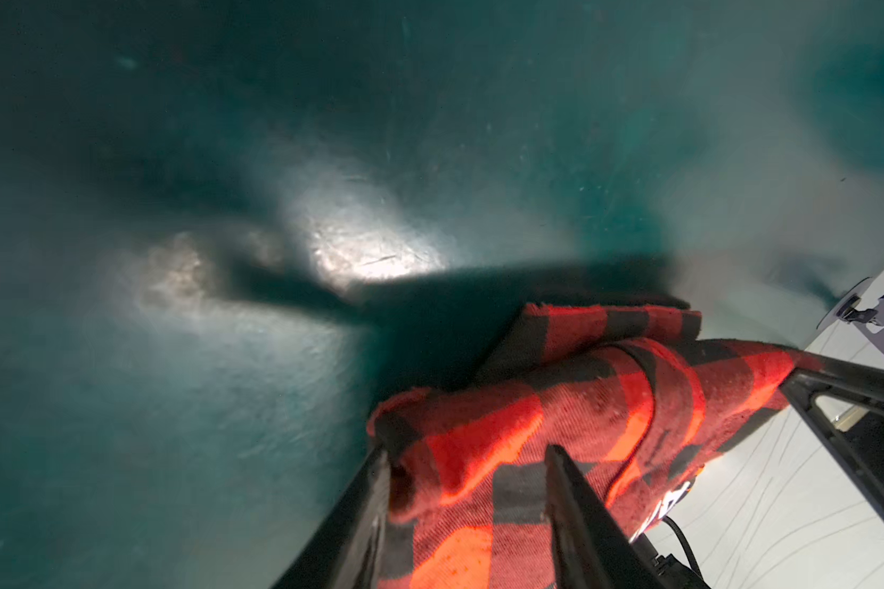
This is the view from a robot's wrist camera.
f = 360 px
Quick one: fingertip distance to the cloth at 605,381? Report lengths in m. No need to be exact. Just the number.
Answer: 0.07
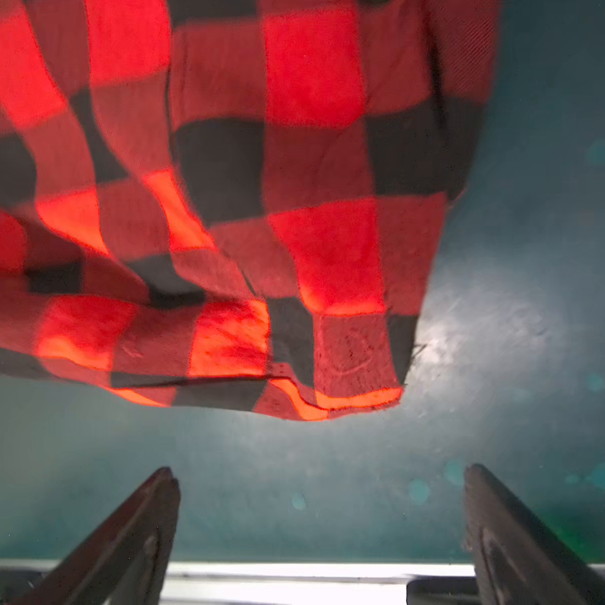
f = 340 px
Quick one: fingertip distance to the cloth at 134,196? Report lengths in m. No need to be exact. Just the number.
Answer: 0.15
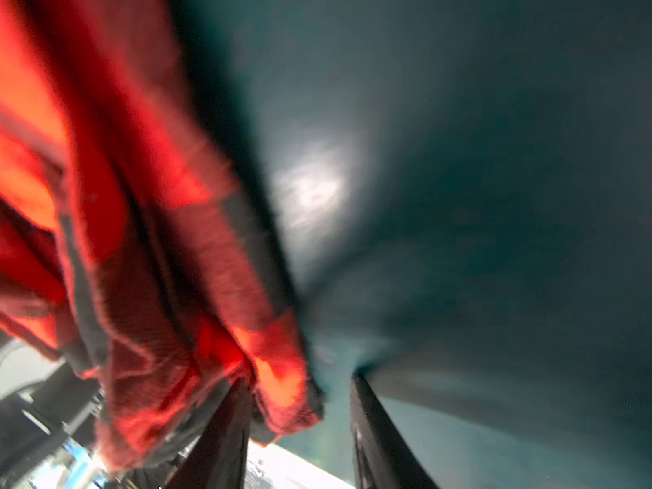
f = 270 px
Quick one: fingertip distance to the cloth at 129,258? Report lengths in m. No need to be exact. Just the number.
Answer: 0.07
